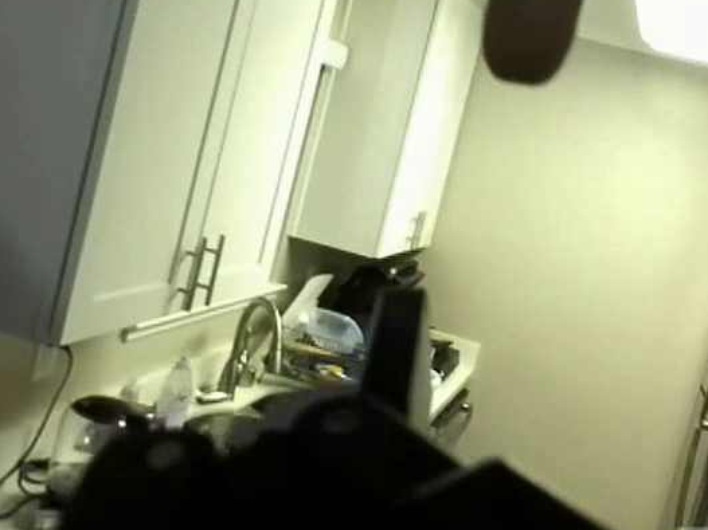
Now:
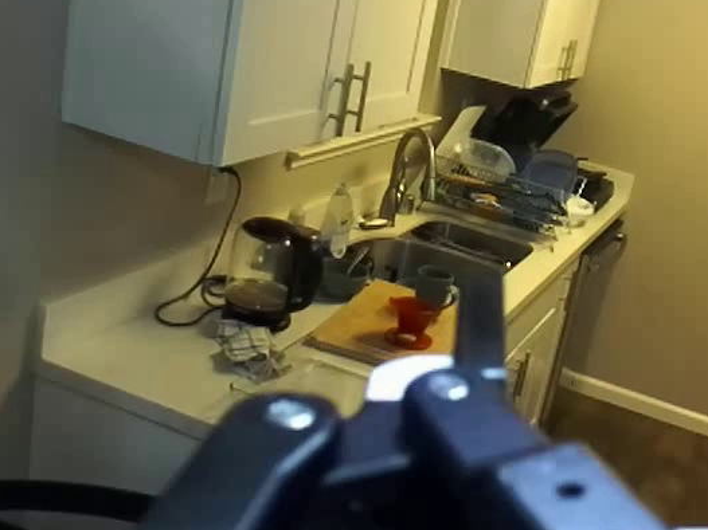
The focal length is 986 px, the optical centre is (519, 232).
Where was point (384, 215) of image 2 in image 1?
[224, 388]
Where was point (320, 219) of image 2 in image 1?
[155, 395]
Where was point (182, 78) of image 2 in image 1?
[22, 251]
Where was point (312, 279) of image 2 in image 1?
hidden
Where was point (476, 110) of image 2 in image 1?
[323, 279]
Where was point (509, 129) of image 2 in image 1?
[356, 297]
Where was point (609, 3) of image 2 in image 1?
[456, 176]
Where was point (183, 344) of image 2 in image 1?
out of view
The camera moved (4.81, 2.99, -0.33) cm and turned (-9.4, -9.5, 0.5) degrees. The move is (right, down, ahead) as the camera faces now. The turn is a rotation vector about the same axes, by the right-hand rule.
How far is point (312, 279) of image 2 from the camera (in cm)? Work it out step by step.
Match in image 1: hidden, so can't triangulate
Depth ≈ 236.2 cm
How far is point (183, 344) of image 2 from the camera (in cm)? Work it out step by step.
Match in image 1: out of view, so can't triangulate
Depth ≈ 207.9 cm
